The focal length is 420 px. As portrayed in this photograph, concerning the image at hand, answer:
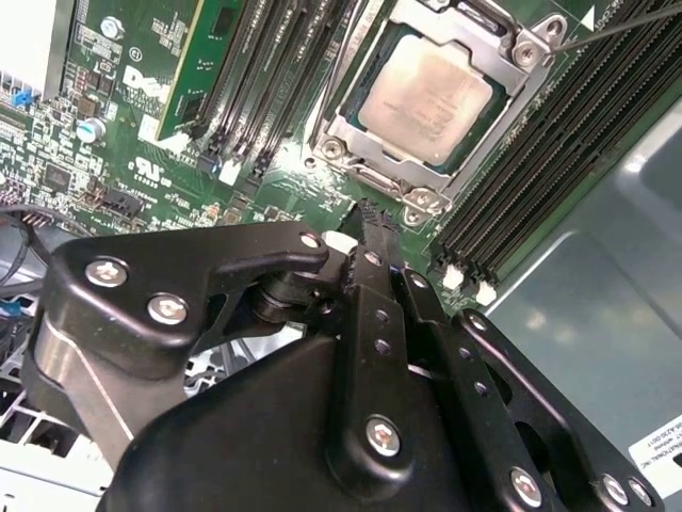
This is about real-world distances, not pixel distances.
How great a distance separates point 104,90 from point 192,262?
13.6cm

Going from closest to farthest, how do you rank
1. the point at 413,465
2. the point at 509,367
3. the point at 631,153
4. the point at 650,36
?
the point at 413,465 < the point at 509,367 < the point at 650,36 < the point at 631,153

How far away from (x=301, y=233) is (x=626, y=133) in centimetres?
15.3

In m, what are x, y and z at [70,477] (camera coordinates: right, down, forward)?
(-0.127, 0.106, 0.198)

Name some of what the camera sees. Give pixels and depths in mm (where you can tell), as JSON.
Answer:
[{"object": "thin lever rod", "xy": [611, 31]}, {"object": "cpu cover", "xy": [374, 177], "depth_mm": 189}]

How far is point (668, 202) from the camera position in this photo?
0.160 m

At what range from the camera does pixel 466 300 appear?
0.233 meters

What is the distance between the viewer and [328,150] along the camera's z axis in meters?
0.182

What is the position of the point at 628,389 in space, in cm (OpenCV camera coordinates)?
(9.8, 4.6, 14.2)

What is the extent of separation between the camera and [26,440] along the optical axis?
195mm

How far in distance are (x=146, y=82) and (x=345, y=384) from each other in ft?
0.531

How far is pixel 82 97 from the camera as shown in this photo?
17.4cm

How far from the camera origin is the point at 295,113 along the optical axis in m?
0.178

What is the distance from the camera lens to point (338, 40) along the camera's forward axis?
162mm

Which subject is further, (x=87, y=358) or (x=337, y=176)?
(x=337, y=176)

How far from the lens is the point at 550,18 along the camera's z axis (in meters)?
0.156

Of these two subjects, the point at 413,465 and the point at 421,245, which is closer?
the point at 413,465

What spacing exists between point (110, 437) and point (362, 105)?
0.147 metres
